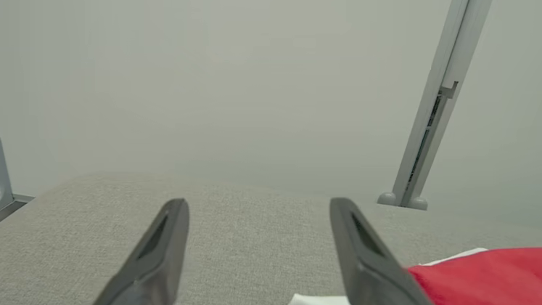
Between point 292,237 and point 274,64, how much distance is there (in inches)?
17.86

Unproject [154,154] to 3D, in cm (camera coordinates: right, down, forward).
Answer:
(-26.7, 0.5, 81.3)

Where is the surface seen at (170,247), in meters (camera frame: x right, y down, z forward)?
(-0.023, 0.022, 0.080)

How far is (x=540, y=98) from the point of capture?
703mm

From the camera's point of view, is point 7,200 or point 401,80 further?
point 7,200

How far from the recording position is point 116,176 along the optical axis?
0.478 m

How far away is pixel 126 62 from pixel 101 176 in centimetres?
35.2

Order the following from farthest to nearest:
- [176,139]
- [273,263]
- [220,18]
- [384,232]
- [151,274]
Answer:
[176,139]
[220,18]
[384,232]
[273,263]
[151,274]

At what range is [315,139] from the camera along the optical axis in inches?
30.34

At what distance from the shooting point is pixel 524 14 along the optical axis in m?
0.659

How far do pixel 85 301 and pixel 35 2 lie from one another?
700mm

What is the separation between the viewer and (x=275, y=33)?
0.706 m

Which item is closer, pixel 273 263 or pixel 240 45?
pixel 273 263

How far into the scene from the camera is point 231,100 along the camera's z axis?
2.486ft

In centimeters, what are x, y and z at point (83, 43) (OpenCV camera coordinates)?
(-38.5, -22.3, 73.8)

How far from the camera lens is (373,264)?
7.5 centimetres

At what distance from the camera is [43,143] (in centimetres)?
82.7

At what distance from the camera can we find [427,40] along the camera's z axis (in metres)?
0.690

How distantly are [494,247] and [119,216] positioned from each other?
41.3 cm

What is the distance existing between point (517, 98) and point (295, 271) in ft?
2.134

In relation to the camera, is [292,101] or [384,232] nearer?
[384,232]

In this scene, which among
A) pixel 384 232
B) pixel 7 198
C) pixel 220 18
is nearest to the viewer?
pixel 384 232

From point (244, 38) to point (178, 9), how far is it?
137 mm
